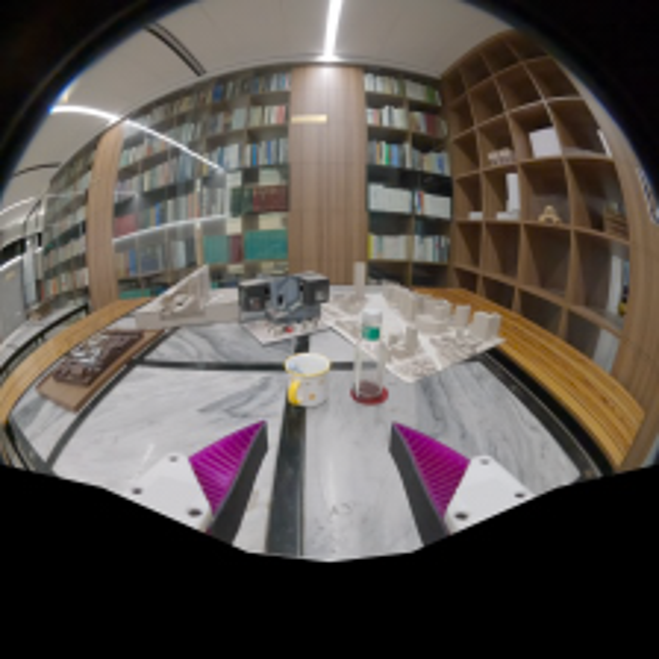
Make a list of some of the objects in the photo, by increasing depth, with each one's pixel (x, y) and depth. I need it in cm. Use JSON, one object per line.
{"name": "white yellow mug", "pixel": [304, 372], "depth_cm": 51.2}
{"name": "clear glass bottle", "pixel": [369, 366], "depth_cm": 53.3}
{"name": "white architectural model", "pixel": [425, 336], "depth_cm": 91.6}
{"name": "white architectural model", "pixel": [192, 301], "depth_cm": 103.2}
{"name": "white box", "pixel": [513, 186], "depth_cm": 132.2}
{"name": "wooden bookshelf", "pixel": [183, 157], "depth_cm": 193.3}
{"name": "wooden bookshelf", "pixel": [407, 122], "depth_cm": 194.1}

